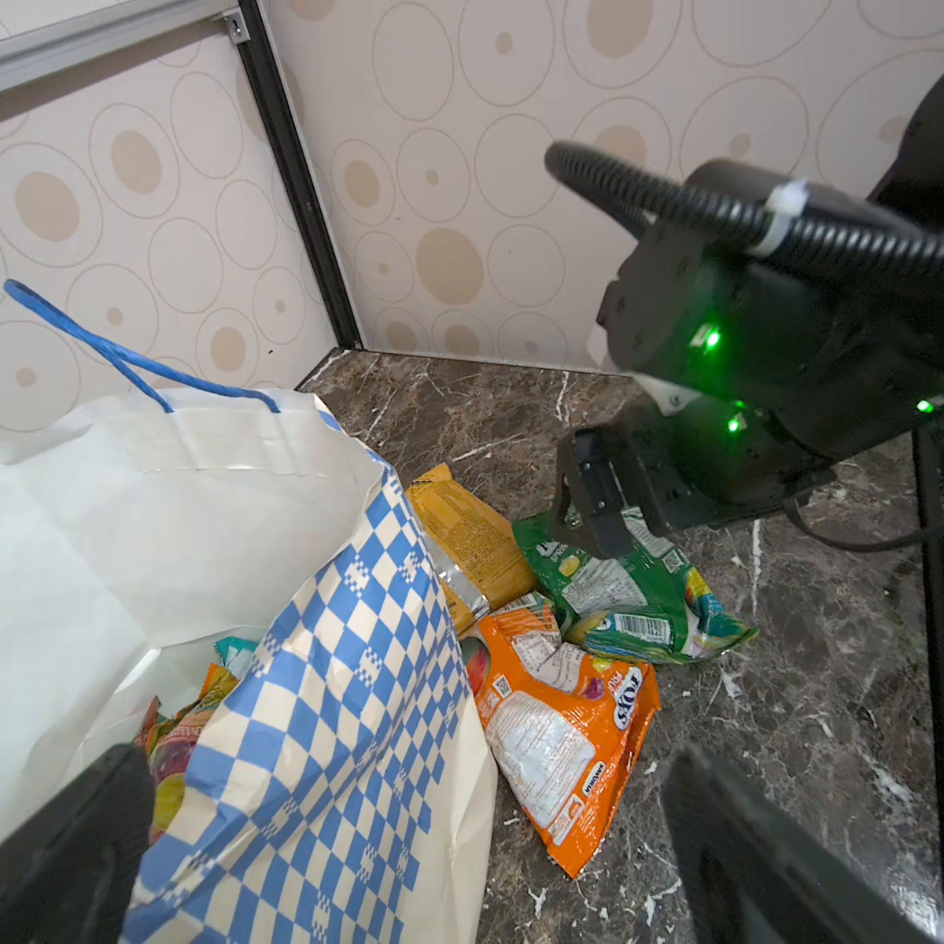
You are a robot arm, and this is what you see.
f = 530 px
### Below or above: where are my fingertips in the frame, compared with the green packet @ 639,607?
below

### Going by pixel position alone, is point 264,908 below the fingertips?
yes

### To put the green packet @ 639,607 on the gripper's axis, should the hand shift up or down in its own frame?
down

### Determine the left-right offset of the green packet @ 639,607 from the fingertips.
16.5 cm right

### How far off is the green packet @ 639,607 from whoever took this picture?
38.0 cm

